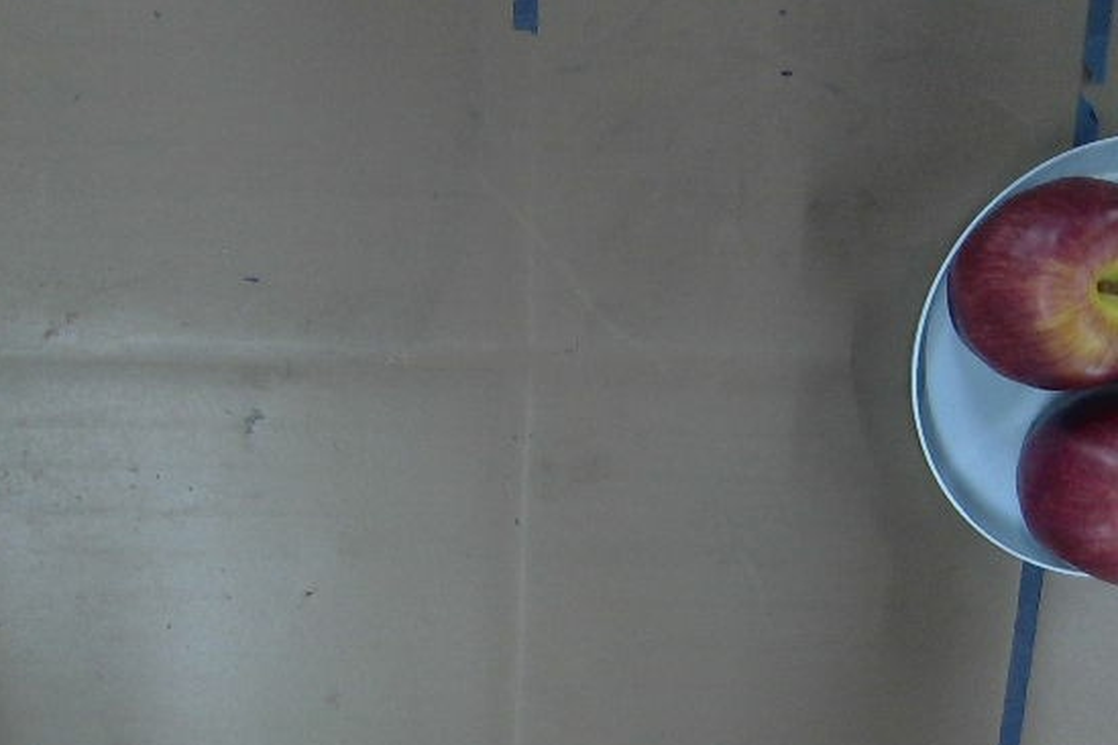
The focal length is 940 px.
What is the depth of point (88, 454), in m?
0.418
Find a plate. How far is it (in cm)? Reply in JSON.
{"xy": [976, 416], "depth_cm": 40.8}
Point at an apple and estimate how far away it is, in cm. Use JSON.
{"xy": [1033, 273], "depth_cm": 33.8}
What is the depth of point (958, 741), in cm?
44.0
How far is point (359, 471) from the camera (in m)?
0.419
